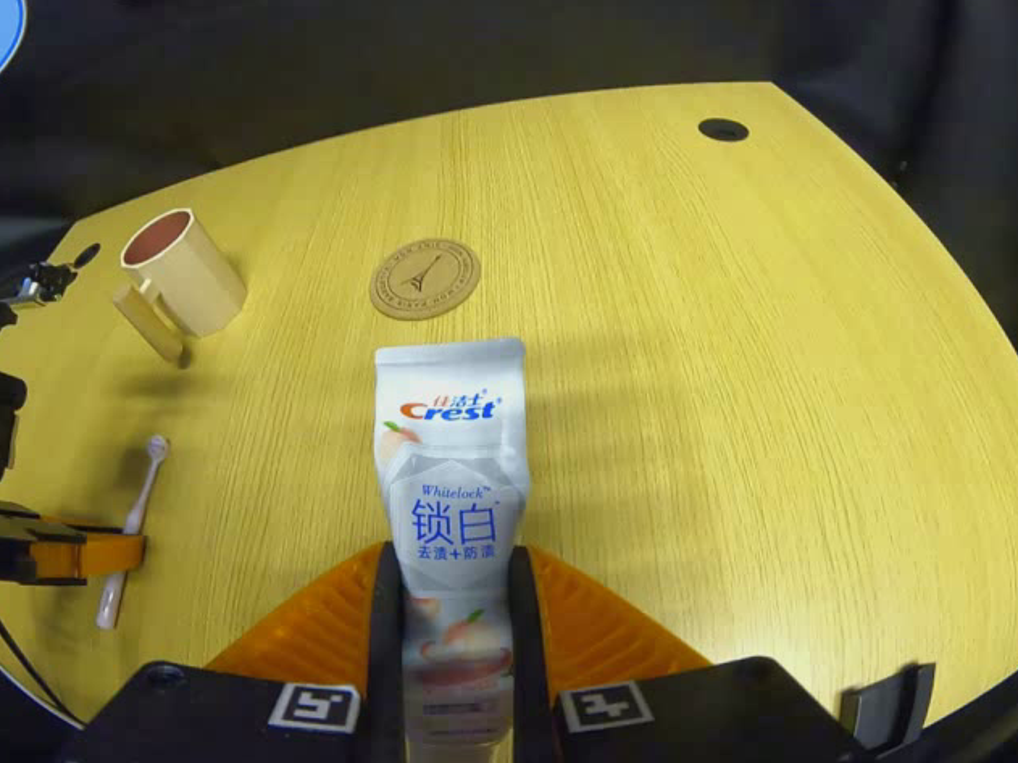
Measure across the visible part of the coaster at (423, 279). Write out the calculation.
Real size ≈ 9.3 cm
Edge pixels: (371, 279), (478, 279)
Size in pixels = 478 − 371 = 107 px
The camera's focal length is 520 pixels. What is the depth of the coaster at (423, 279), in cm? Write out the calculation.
Distance = focal length × real size / size in pixels = 520 × 9.3 / 107 = 45.2 cm
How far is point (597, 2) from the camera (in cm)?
44.5
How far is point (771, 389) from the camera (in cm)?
28.2
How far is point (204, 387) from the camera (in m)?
0.408
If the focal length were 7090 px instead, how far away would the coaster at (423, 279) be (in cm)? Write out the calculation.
Distance = focal length × real size / size in pixels = 7090 × 9.3 / 107 = 616.2 cm
